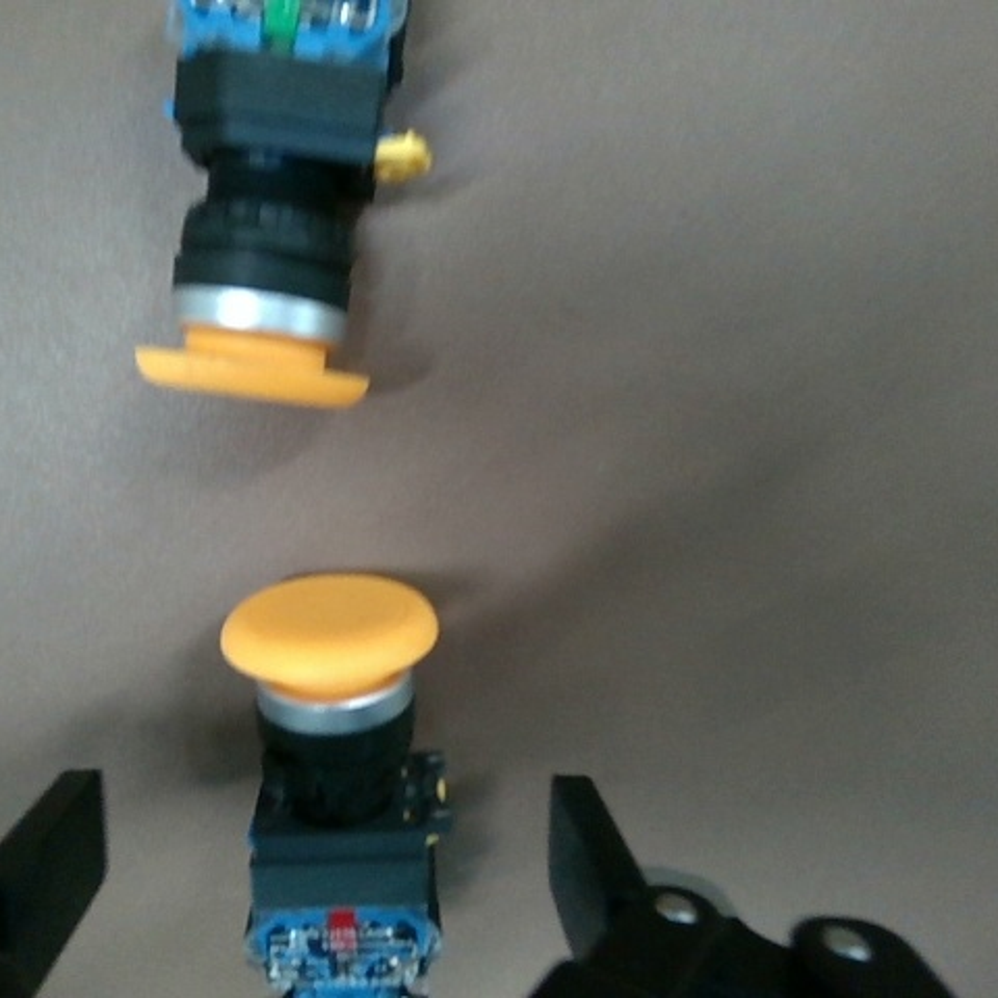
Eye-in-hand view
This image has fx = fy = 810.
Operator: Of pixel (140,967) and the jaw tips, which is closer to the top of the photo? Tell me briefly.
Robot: The jaw tips are closer to the top edge than pixel (140,967).
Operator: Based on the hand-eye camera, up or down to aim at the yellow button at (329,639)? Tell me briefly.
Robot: Up, as the camera sees it.
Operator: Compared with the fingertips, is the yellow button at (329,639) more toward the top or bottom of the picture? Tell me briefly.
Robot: The yellow button at (329,639) is closer to the top edge than the fingertips.
